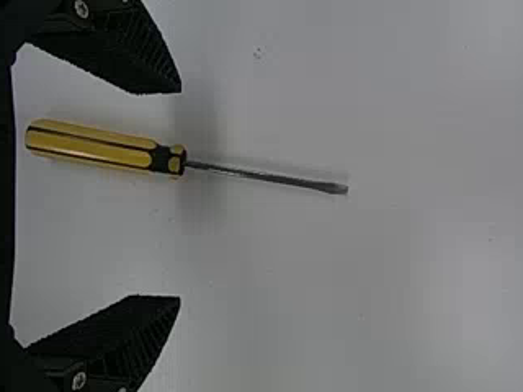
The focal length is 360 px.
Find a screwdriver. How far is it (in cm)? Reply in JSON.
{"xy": [71, 142], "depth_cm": 18.5}
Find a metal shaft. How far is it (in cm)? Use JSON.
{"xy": [332, 188], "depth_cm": 23.4}
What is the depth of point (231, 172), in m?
0.22
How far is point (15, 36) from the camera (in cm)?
9.8
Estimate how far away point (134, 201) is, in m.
0.21
